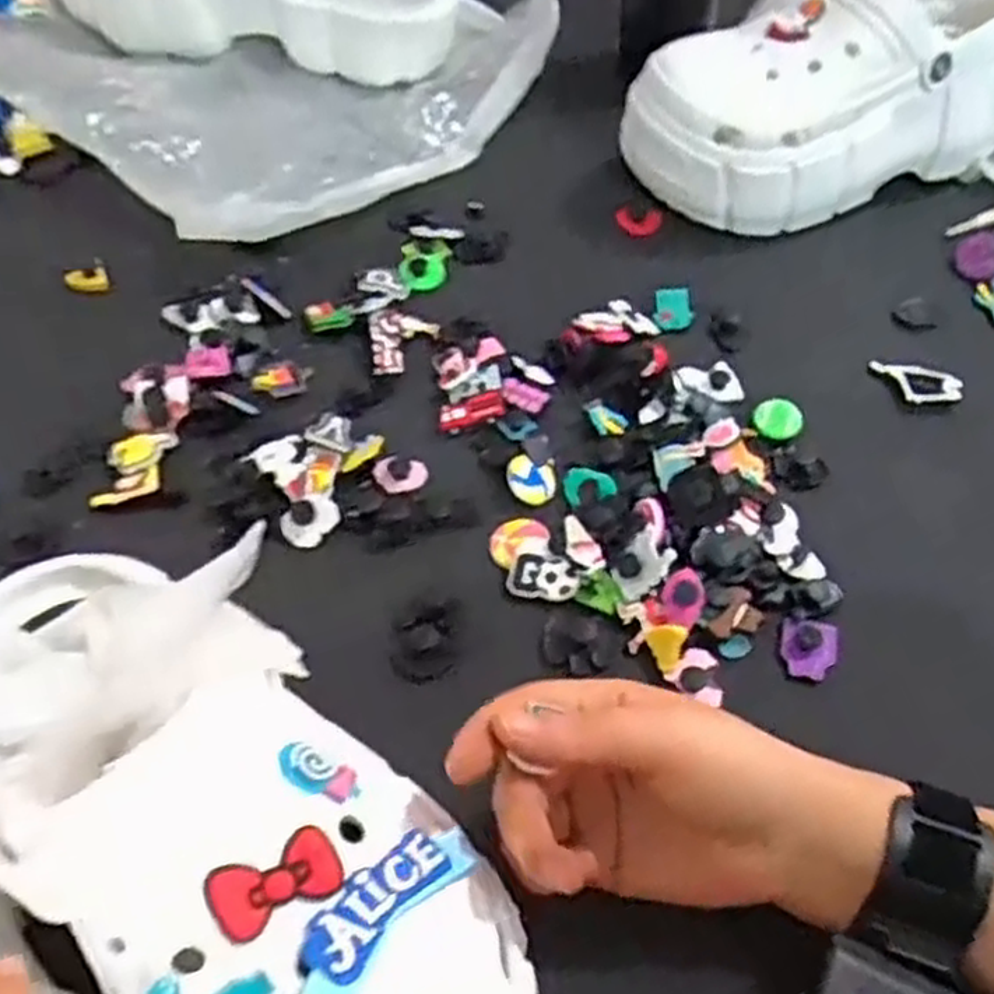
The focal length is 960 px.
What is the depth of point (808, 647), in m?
0.409
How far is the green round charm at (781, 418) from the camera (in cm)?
48.3
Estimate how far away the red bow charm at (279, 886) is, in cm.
26.1
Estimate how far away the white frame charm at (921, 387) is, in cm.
50.2
